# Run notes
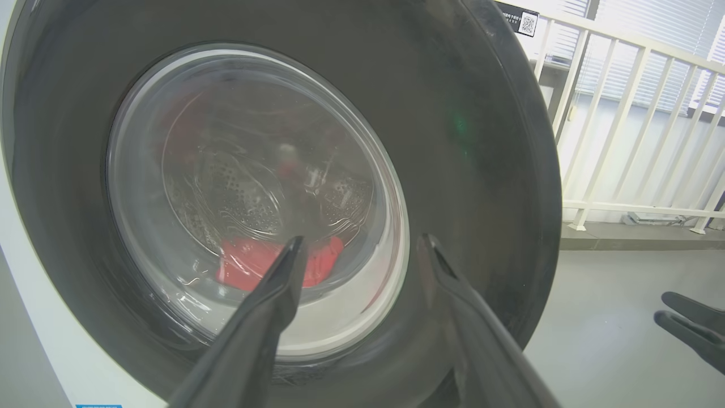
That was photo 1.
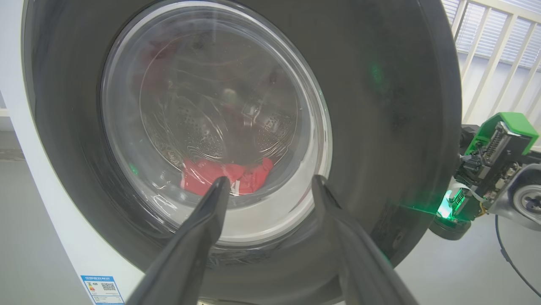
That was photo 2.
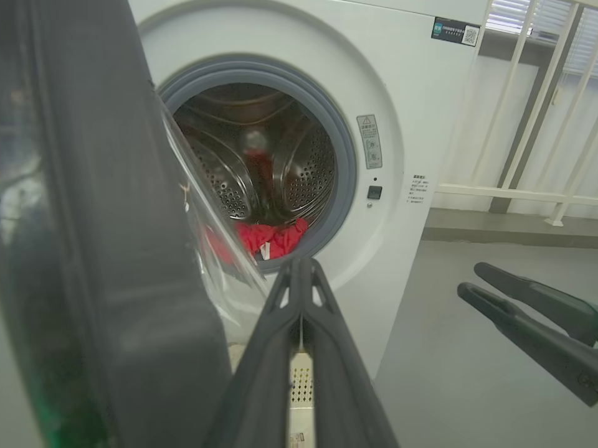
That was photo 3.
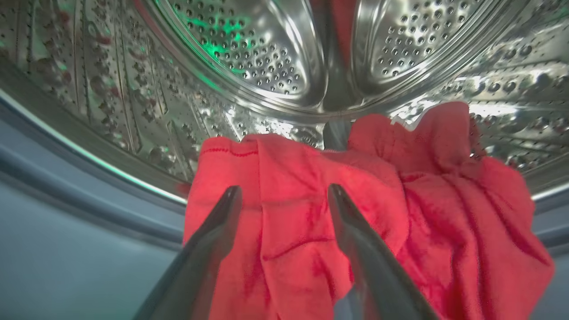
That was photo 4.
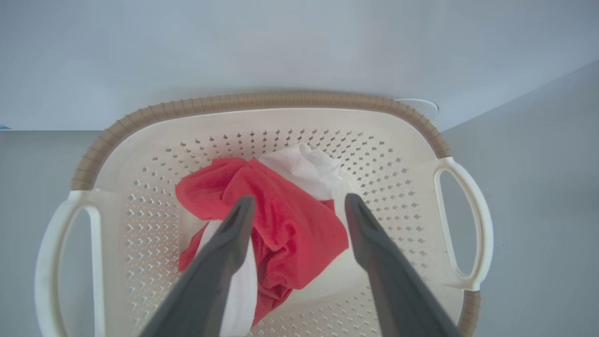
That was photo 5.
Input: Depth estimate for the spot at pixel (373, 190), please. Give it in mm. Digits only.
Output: 239
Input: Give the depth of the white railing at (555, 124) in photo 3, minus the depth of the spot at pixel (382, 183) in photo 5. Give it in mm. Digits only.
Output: 1110
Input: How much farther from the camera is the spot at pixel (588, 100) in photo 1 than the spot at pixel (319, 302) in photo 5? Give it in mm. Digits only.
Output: 1016
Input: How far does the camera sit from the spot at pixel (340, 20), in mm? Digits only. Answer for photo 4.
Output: 279
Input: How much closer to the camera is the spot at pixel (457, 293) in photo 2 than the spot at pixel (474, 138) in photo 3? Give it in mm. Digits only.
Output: 802
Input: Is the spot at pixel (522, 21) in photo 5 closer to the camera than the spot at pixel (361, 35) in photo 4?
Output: Yes
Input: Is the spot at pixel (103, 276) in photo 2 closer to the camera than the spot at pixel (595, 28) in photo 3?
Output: Yes
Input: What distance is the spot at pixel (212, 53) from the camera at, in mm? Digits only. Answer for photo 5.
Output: 133
